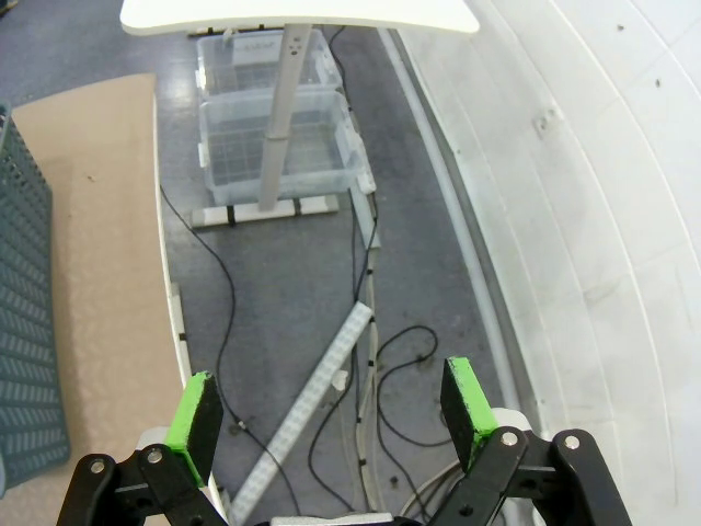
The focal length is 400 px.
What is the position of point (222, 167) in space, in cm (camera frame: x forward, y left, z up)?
(130.7, 44.3, 36.7)

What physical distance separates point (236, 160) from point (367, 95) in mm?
662

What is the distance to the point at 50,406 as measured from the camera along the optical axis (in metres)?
0.249

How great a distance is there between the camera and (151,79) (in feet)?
1.272

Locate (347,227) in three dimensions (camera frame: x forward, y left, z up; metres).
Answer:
(1.380, 0.009, 0.158)

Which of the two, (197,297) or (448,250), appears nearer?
(197,297)

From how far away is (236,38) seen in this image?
1391 millimetres

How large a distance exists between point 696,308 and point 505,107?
859mm

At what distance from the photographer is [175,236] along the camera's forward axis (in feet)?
4.038

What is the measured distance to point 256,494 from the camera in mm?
1023

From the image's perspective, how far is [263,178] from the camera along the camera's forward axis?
110.5 cm

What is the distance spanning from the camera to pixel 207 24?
0.452 meters

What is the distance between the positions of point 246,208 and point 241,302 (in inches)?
12.50

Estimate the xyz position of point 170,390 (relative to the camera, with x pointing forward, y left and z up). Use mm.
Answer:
(302, 151, -99)

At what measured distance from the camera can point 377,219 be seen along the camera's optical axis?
4.648ft

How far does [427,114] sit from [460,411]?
66.30 inches

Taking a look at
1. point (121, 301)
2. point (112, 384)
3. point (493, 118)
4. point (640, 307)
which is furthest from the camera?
point (493, 118)

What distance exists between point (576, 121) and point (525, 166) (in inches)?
10.18

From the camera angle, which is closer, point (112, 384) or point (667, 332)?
point (112, 384)

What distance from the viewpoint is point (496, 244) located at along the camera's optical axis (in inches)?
53.76

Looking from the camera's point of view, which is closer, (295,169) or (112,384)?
(112,384)

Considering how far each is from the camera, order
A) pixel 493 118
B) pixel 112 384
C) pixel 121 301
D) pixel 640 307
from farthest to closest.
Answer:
pixel 493 118
pixel 640 307
pixel 121 301
pixel 112 384

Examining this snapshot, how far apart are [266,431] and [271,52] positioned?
1457mm
